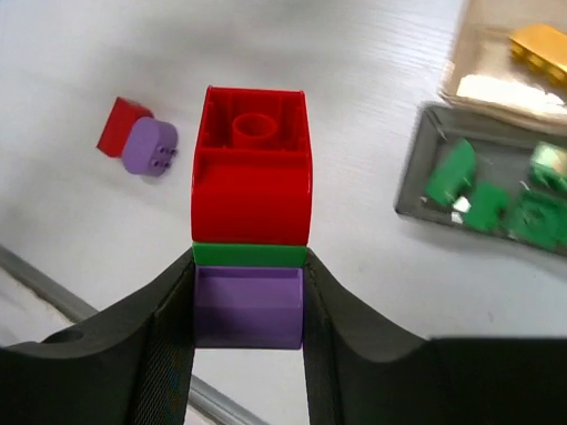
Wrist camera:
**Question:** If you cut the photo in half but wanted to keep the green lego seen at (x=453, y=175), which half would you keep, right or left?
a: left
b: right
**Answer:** b

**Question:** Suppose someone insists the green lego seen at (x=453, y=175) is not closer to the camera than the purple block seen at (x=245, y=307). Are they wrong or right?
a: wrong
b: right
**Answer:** b

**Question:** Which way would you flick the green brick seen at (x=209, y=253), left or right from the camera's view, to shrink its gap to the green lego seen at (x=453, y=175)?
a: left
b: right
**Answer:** b

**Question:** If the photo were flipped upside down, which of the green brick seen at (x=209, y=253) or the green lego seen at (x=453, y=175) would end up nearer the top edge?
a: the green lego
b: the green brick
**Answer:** b

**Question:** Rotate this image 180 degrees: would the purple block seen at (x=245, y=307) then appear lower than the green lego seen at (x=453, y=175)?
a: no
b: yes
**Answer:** a

